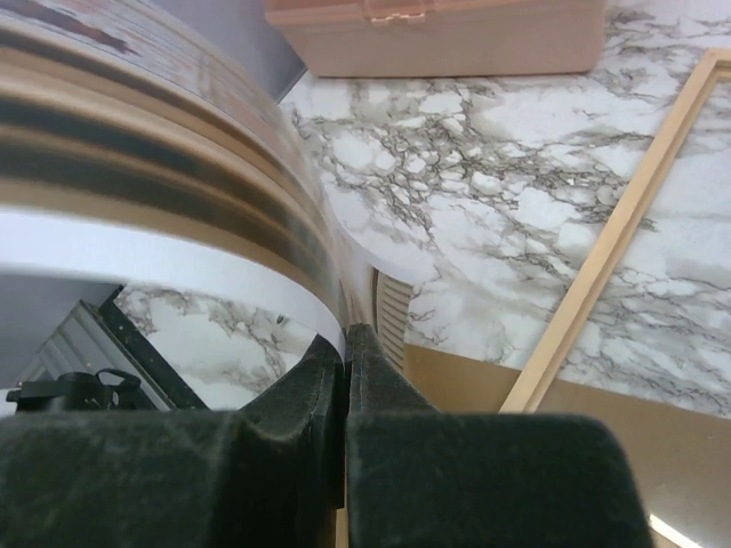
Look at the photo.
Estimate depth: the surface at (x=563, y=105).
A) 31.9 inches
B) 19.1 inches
B) 19.1 inches
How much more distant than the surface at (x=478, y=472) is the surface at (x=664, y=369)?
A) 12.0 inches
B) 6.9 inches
A) 12.0 inches
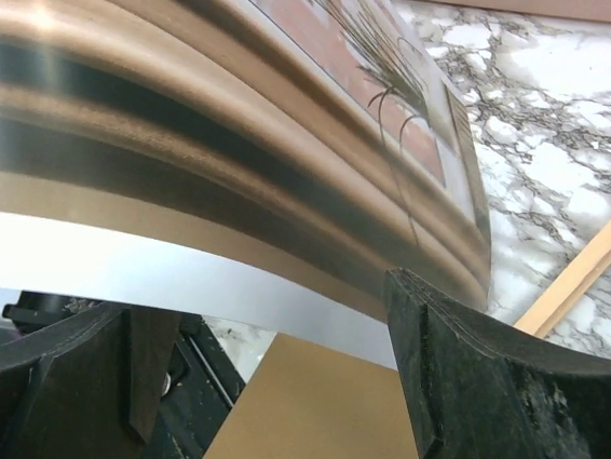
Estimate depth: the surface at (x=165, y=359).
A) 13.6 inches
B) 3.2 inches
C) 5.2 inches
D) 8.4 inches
C) 5.2 inches
